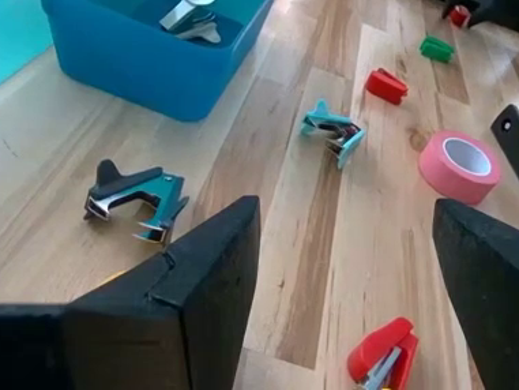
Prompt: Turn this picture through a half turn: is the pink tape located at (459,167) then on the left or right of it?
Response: left

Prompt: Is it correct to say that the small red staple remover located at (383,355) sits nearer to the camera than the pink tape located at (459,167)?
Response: yes

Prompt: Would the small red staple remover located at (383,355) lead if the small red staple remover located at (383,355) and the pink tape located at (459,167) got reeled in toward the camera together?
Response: yes

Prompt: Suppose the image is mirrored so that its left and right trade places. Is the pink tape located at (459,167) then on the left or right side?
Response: left

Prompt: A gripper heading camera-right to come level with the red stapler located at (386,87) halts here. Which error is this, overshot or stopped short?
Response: stopped short

